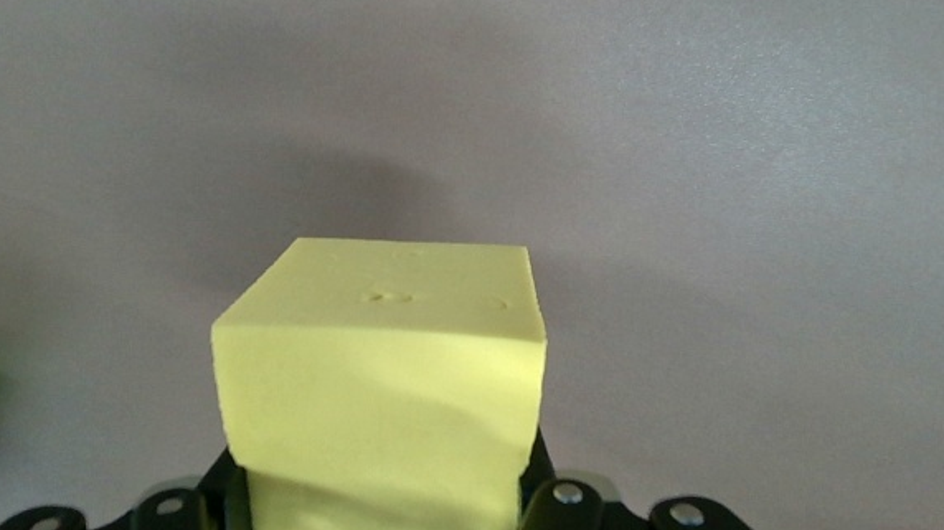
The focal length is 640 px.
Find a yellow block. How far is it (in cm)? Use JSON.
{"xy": [380, 364], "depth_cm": 11.6}
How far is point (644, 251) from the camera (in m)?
0.251
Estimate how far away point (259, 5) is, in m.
0.248
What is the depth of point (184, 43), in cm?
25.5
